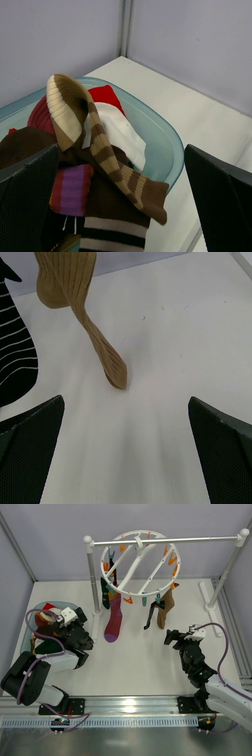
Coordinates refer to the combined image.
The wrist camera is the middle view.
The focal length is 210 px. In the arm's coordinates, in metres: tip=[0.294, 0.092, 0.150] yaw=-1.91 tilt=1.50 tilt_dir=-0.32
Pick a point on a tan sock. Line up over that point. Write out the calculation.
Tan sock: pixel (74, 283)
Where the gripper would land: (155, 453)
Gap right in the image ≈ -0.034 m
Gap up in the image ≈ 0.095 m
Image right, in the arm's axes = (cos(yaw), sin(yaw)) = (cos(-1.91), sin(-1.91)) = (-0.333, -0.943)
Image up, in the arm's axes = (-sin(yaw), cos(yaw)) = (0.943, -0.333)
Move = gap right × image right + gap up × image up = -0.034 × (-0.333, -0.943) + 0.095 × (0.943, -0.333) = (0.101, 0.000) m
Target = tip + move = (0.294, 0.092) + (0.101, 0.000) = (0.395, 0.092) m
Distance to move = √(0.101² + 0.000²) = 0.101 m
Lined up before moving (within 0.02 m)? 0.101 ≥ 0.02, so no
